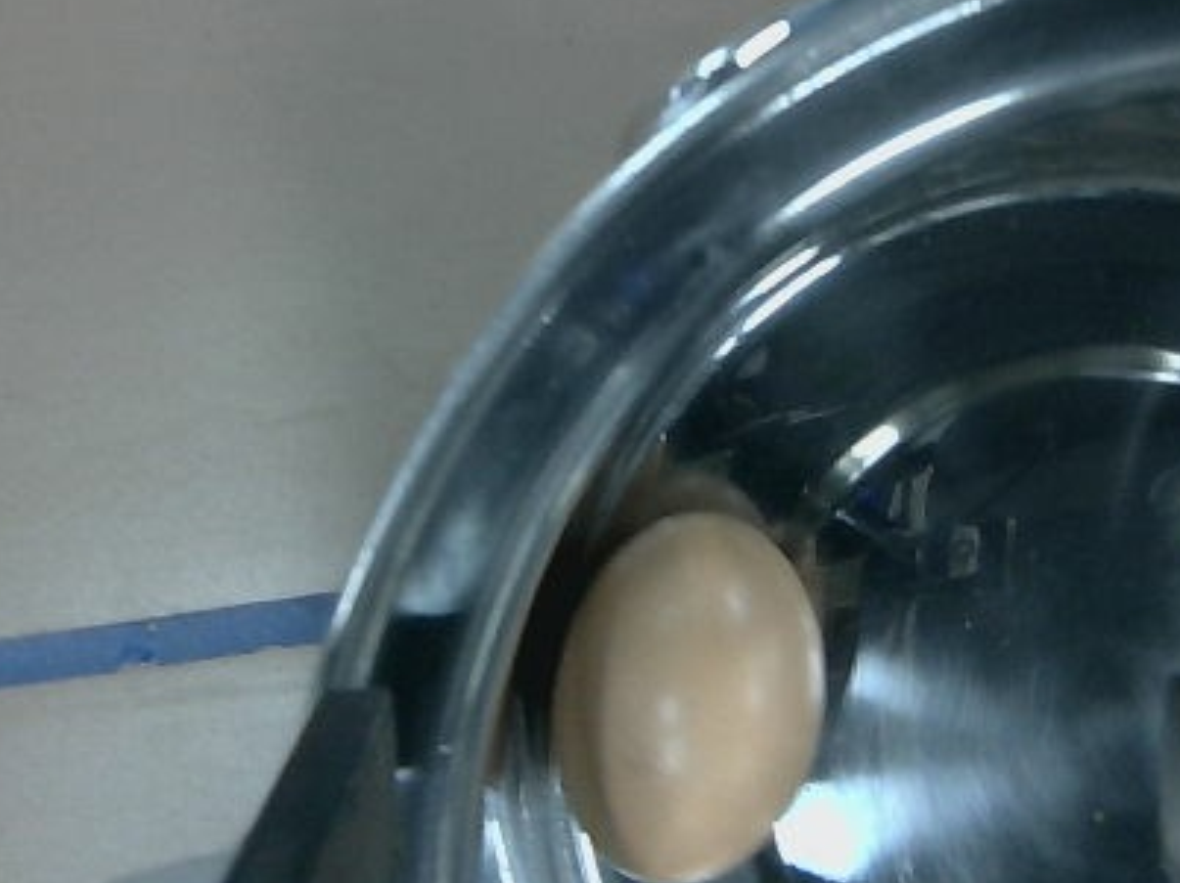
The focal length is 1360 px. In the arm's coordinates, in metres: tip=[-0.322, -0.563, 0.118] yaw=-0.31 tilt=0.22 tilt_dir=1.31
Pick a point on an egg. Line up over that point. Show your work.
Egg: pixel (694, 676)
Going straight down, the gripper lands at: (754, 648)
Gap right in the picture: about -0.009 m
Gap up in the picture: about -0.004 m
Picture right, in the arm's axes = (cos(yaw), sin(yaw)) = (cos(-0.31), sin(-0.31)) = (0.952, -0.305)
Picture up, in the arm's axes = (-sin(yaw), cos(yaw)) = (0.305, 0.952)
Move = gap right * picture right + gap up * picture up = -0.009 * (0.952, -0.305) + (-0.004) * (0.305, 0.952) = (-0.010, -0.001) m
Target = tip + move = (-0.322, -0.563) + (-0.010, -0.001) = (-0.332, -0.564) m
Distance to move = sqrt((-0.010)^2 + (-0.001)^2) = 0.010 m
Lined up before the move (within 0.02 m)? 0.010 < 0.02, so yes
